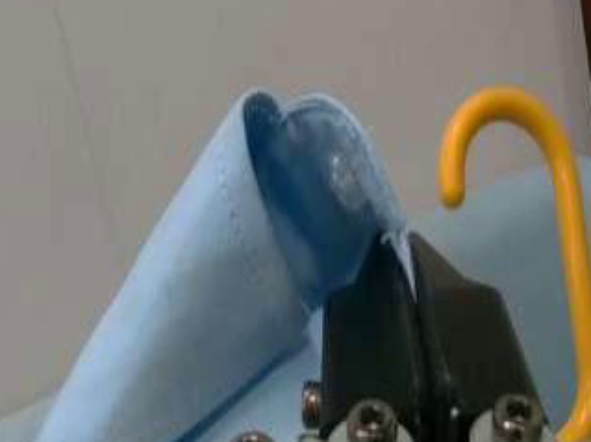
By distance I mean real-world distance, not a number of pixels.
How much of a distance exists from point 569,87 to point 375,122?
12.87 inches

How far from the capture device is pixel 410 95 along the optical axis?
0.766 m

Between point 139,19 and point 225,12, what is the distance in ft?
0.300

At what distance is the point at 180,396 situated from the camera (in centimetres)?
14.8

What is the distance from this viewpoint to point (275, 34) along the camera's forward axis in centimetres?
70.2

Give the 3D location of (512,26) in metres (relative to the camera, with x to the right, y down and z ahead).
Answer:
(0.301, -0.202, 0.826)

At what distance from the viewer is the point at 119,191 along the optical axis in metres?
0.636

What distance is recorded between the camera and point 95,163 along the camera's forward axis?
62.8 cm

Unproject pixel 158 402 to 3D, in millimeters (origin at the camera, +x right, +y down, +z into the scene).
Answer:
(-33, 33, 148)

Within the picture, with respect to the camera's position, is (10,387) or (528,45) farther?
(528,45)

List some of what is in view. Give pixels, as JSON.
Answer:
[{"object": "hook", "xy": [571, 228]}]

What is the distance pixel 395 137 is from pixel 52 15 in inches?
15.57

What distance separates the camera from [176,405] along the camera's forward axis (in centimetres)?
14.8

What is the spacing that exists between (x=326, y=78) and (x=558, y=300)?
370 millimetres

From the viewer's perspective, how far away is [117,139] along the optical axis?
2.089ft

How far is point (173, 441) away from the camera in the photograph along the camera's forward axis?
14.7cm
